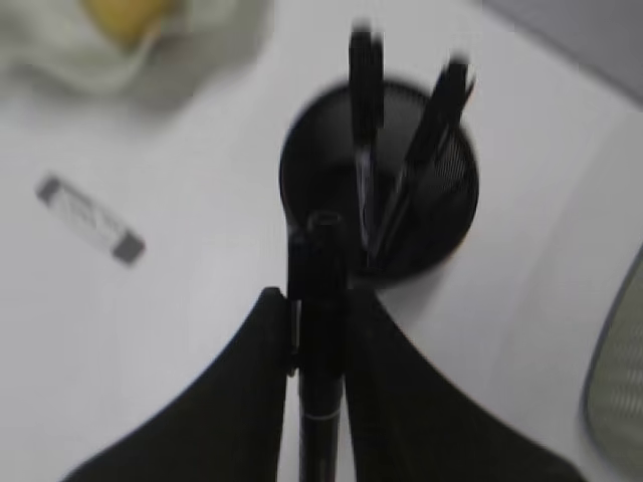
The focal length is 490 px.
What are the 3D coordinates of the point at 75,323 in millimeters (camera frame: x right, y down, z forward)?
(-131, 53, 263)

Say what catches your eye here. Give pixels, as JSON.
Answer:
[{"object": "black mesh pen holder", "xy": [422, 215]}]

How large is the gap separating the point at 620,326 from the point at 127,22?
0.307 meters

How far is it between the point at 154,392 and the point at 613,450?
0.814 feet

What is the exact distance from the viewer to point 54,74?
0.900 ft

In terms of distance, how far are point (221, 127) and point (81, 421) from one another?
0.171 meters

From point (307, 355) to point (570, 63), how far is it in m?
0.265

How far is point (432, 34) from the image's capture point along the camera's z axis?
290 millimetres

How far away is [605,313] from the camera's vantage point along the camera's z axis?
278 mm

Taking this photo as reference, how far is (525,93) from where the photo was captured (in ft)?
0.948

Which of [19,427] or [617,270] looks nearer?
[19,427]

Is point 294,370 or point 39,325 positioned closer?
point 294,370

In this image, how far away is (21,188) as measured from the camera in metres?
0.269

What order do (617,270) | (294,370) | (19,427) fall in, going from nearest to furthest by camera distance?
1. (294,370)
2. (19,427)
3. (617,270)

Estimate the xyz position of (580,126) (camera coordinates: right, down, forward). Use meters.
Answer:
(0.149, -0.056, 0.289)

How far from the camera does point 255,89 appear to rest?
279 mm

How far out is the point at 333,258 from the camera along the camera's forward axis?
0.103m

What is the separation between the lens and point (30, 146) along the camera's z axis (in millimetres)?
271
